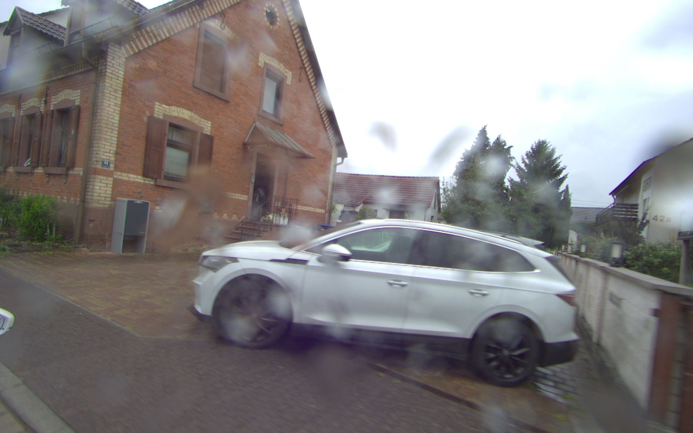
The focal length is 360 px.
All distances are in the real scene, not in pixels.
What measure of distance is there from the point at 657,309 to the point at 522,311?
3.70 ft

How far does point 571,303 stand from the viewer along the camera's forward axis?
395 centimetres

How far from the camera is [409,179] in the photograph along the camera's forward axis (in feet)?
111

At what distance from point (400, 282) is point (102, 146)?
8.13 meters

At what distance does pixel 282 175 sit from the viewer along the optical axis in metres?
13.9

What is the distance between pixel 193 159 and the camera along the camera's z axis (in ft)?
34.6

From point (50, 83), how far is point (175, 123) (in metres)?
3.76

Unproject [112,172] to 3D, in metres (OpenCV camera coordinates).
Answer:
(-5.66, -1.24, 8.56)

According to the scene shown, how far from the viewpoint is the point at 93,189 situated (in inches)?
327

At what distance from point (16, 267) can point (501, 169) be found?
30873 millimetres

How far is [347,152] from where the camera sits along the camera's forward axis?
56.0 feet

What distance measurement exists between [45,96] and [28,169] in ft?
6.86

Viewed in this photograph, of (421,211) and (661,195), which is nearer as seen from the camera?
(661,195)

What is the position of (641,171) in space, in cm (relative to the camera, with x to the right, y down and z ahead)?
(1723, -310, 2089)

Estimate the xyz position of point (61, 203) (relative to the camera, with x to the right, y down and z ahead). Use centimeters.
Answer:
(-746, -56, 927)

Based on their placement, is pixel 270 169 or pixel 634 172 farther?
pixel 634 172

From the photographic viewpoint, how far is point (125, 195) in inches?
352

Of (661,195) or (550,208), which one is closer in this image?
(661,195)

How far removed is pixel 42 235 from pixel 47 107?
14.0ft

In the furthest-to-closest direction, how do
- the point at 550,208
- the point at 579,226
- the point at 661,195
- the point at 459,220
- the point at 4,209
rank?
1. the point at 579,226
2. the point at 550,208
3. the point at 459,220
4. the point at 661,195
5. the point at 4,209

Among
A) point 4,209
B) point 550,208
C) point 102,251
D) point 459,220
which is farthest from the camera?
point 550,208

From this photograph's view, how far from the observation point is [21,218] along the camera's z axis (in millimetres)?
9289

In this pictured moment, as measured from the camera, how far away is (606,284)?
492 centimetres
